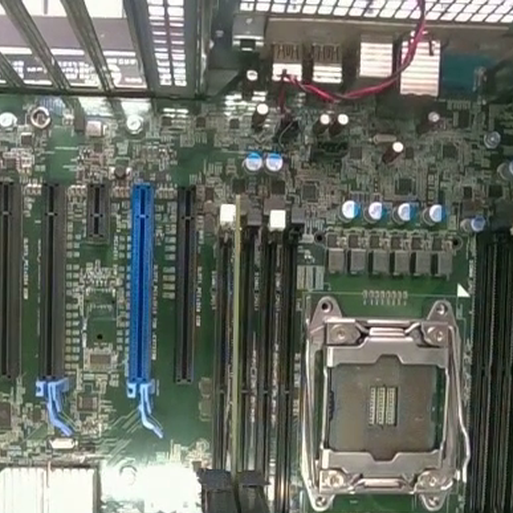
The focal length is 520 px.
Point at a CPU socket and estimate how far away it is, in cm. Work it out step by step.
Pixel: (381, 400)
Edges: (385, 318), (385, 492)
Apparent size = 492 - 318 = 174 px
Real size ≈ 8.4 cm
Distance from the camera = focal length × real size / apparent size = 520 × 8.4 / 174 = 25.1 cm
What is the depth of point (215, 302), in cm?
24.9
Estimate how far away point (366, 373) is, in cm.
24.9
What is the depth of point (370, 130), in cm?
24.8
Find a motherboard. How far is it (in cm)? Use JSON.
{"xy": [161, 288], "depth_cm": 24.7}
